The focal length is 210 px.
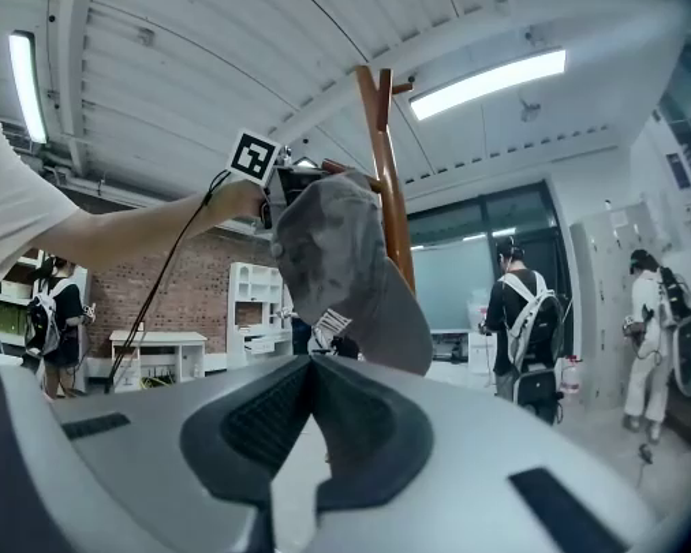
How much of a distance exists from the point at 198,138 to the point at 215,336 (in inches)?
107.73

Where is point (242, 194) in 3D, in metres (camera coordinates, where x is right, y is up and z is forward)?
(-0.159, 0.127, 0.279)

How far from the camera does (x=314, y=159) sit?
80.70 inches

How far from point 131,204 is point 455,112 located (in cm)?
372.9

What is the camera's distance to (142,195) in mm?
1685

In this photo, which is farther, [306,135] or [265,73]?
[306,135]

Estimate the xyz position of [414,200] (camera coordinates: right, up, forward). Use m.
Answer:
(0.966, 1.024, 2.684)

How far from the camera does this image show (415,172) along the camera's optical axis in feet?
8.004

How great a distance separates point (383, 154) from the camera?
0.885ft

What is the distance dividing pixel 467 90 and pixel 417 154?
1.190m

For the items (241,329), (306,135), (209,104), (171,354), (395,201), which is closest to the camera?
(395,201)

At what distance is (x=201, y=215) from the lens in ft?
0.876

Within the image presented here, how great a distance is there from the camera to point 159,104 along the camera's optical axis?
0.919 m

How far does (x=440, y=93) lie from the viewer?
968mm

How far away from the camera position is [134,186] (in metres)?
1.822

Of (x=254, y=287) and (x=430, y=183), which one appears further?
(x=254, y=287)

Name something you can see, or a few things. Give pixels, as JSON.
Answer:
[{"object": "cap", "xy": [346, 269]}]

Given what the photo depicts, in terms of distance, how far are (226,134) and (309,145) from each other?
841 millimetres
